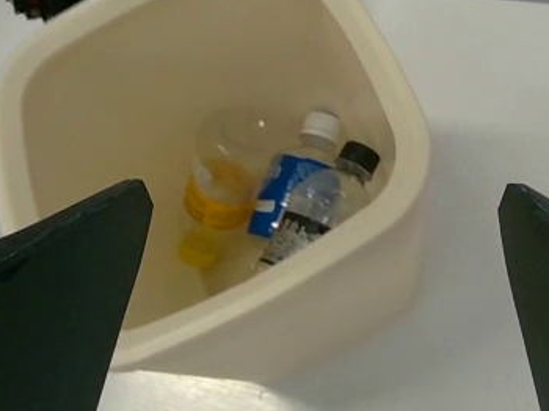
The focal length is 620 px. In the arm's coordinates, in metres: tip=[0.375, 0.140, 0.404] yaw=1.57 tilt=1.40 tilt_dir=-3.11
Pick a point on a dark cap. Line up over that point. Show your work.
Dark cap: at (356, 152)
Spot straight below the gripper: (413, 388)
Offset right in the picture ≈ -0.028 m
Offset up in the picture ≈ 0.149 m
Picture right, in the arm's axes = (cos(yaw), sin(yaw)) = (cos(1.57), sin(1.57)) = (0.001, 1.000)
Picture up, in the arm's axes = (-sin(yaw), cos(yaw)) = (-1.000, 0.001)
Move = offset right × picture right + offset up × picture up = -0.028 × (0.001, 1.000) + 0.149 × (-1.000, 0.001) = (-0.149, -0.028) m
Goal = tip + move = (0.375, 0.140) + (-0.149, -0.028) = (0.226, 0.112) m
Length of the move = √((-0.149)² + (-0.028)²) = 0.152 m
Lined up already (within 0.02 m)? 0.152 ≥ 0.02, so no
